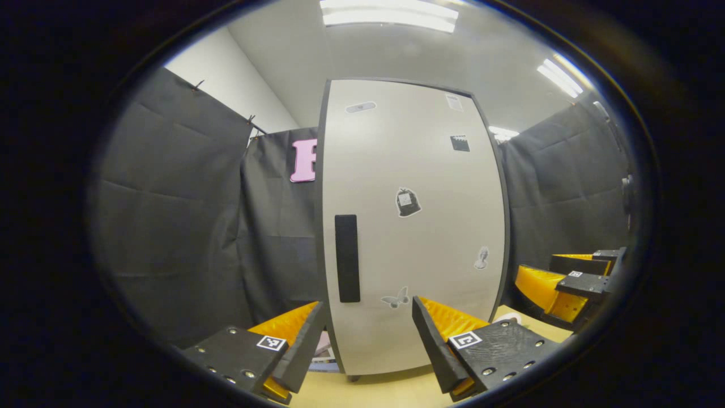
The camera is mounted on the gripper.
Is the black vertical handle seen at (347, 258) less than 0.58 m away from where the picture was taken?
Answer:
Yes.
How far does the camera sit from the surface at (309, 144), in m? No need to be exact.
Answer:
1.07 m.
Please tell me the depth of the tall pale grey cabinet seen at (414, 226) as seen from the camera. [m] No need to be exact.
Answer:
0.29 m.
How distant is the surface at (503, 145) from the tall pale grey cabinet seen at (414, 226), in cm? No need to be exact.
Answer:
143 cm.
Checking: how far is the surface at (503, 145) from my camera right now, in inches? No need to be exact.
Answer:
41 in.
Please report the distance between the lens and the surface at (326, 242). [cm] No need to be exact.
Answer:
29 cm.
